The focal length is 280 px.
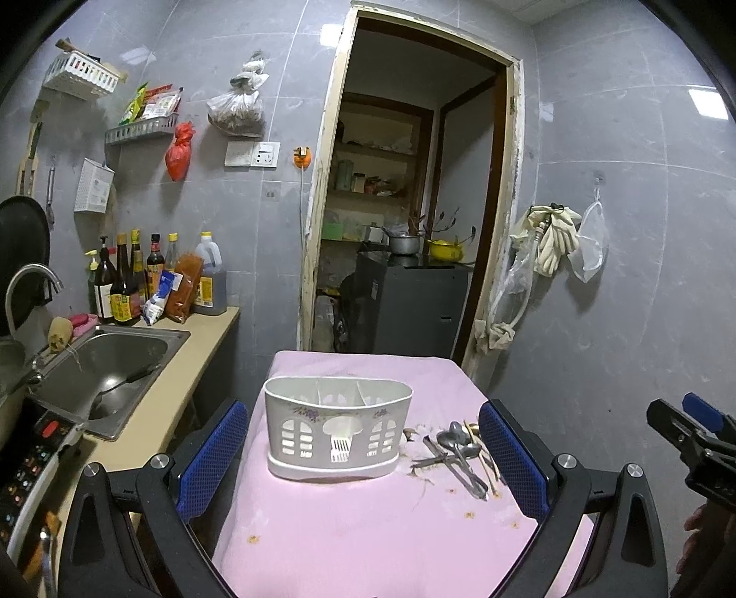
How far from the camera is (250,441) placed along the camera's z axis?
0.405 meters

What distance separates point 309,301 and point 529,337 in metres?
0.845

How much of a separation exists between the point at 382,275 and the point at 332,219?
1000 millimetres

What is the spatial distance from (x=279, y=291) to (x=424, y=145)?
177.6 centimetres

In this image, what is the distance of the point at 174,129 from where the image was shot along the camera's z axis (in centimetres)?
58.8

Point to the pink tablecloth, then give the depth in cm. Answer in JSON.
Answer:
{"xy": [368, 529], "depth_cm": 27.4}

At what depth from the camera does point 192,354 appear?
1.855 ft

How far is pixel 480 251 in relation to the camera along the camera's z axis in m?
1.108

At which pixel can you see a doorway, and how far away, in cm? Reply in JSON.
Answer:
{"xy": [405, 207], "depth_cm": 215.7}

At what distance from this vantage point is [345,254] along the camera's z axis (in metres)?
2.160

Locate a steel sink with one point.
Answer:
(99, 364)

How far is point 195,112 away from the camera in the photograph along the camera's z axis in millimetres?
612

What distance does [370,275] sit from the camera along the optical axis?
4.994ft

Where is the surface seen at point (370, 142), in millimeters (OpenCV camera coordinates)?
(60, -1407, 1924)

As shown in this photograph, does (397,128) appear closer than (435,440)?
No

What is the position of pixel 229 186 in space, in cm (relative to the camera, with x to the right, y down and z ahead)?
(-41.8, -42.1, 74.2)

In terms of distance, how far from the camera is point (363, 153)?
1951mm

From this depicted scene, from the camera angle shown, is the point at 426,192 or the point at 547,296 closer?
the point at 547,296

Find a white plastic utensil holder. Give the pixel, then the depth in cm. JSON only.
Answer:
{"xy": [338, 425], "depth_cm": 31.9}

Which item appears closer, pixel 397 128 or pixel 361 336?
pixel 361 336

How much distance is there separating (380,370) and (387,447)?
0.963ft
